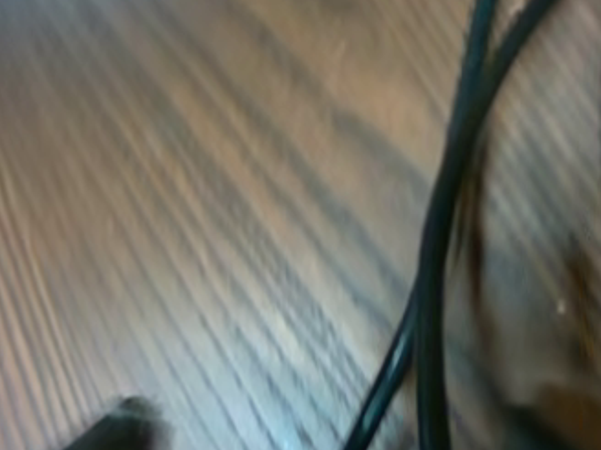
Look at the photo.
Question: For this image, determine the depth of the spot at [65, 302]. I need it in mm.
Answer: 178 mm.

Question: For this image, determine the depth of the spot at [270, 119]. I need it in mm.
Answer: 150 mm.

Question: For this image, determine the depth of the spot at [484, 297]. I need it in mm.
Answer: 122 mm.

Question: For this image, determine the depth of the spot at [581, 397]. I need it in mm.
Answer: 112 mm.

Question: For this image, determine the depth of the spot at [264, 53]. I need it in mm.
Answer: 152 mm.

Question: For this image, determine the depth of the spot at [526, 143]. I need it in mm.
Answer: 120 mm.

